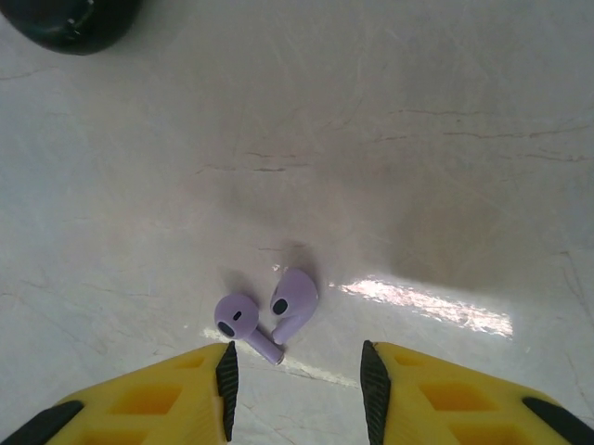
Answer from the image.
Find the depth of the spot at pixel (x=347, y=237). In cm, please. 11.0 centimetres
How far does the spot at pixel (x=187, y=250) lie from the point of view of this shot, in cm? 13.5 centimetres
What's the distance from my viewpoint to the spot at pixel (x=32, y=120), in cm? 13.9 centimetres
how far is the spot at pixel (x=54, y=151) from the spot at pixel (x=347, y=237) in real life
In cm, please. 11.9 centimetres
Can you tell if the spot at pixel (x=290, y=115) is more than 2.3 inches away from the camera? yes
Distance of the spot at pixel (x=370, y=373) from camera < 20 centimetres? yes
